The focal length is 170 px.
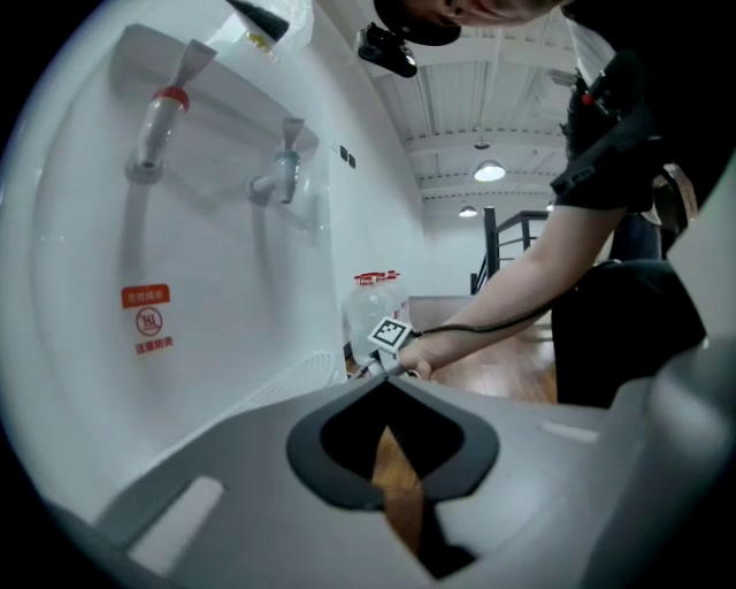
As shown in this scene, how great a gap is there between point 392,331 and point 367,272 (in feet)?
3.090

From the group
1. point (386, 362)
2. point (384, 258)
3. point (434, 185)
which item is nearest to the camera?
point (386, 362)

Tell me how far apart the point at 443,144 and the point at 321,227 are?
3206 mm

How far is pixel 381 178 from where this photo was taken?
151.6 centimetres

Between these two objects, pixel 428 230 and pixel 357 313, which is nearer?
pixel 357 313

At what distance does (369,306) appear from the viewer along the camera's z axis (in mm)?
846

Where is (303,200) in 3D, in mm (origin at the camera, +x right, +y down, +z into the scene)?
(-84, -114, 191)

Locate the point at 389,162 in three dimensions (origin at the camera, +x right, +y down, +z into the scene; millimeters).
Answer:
(213, -1522, 1738)

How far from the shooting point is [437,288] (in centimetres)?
407.8

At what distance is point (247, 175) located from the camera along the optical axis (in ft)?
0.412

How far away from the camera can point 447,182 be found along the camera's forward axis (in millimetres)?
3275

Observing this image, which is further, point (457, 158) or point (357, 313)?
point (457, 158)

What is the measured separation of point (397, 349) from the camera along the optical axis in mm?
316

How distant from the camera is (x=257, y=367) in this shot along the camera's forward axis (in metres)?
0.139

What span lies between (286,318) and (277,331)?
0.74 inches

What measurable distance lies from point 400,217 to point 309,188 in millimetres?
2081

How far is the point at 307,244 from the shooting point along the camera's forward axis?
0.655 ft

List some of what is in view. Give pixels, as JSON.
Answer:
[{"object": "dispenser", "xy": [206, 229]}]
